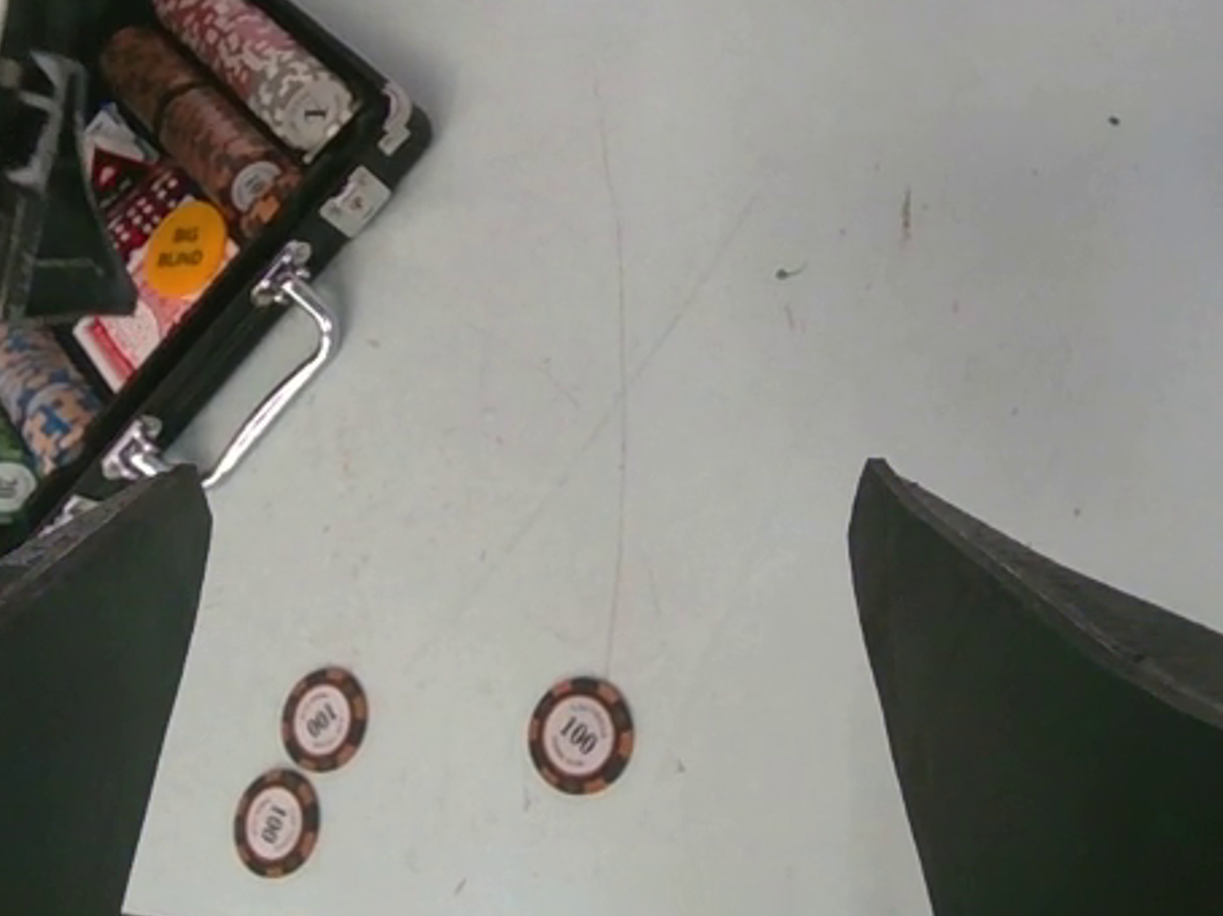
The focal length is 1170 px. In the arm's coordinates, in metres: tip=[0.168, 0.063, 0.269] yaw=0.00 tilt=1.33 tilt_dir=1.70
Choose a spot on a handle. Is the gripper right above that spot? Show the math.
Handle: pixel (284, 289)
Where the gripper would land: (910, 713)
Gap right in the picture ≈ -0.242 m
Gap up in the picture ≈ 0.192 m
Picture right, in the arm's axes = (cos(yaw), sin(yaw)) = (cos(0.00), sin(0.00)) = (1.000, 0.000)
Picture up, in the arm's axes = (-sin(yaw), cos(yaw)) = (0.000, 1.000)
Move = gap right × picture right + gap up × picture up = -0.242 × (1.000, 0.000) + 0.192 × (0.000, 1.000) = (-0.242, 0.192) m
New position = tip + move = (0.168, 0.063) + (-0.242, 0.192) = (-0.074, 0.255) m
Distance to move = √((-0.242)² + 0.192²) = 0.309 m
Lined up (within 0.02 m)? 0.309 ≥ 0.02, so no
